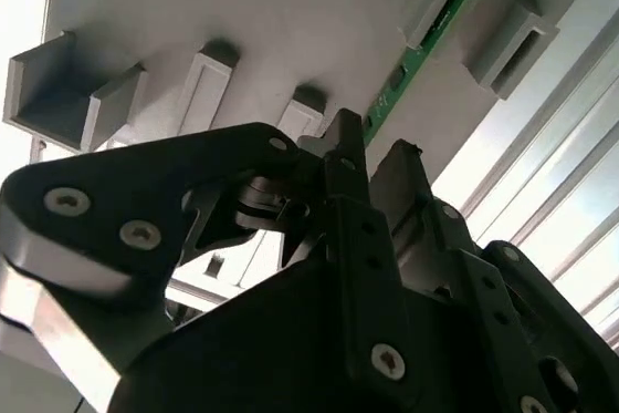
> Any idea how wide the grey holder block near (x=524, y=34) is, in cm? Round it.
2 centimetres
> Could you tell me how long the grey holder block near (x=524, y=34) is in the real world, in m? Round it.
0.03 metres
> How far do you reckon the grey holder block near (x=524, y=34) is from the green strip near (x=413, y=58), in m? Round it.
0.05 metres
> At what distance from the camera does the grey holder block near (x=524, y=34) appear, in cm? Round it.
18 centimetres
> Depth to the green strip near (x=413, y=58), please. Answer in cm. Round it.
19 centimetres
